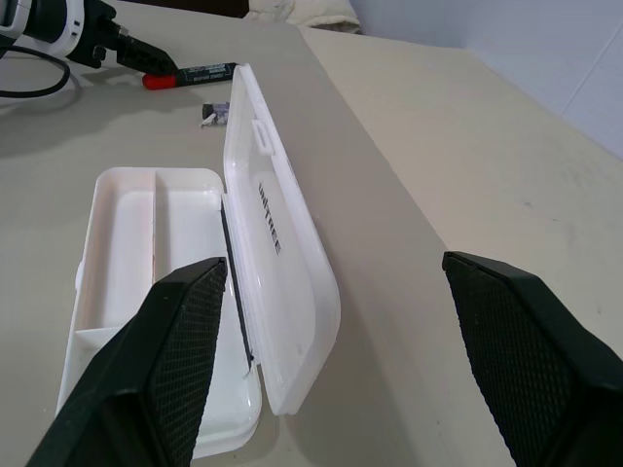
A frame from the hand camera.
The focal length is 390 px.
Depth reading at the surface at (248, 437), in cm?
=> 17.4
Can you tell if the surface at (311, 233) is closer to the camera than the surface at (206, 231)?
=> Yep
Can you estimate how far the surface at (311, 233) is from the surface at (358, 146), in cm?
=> 28.8
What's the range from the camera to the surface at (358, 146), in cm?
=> 40.4
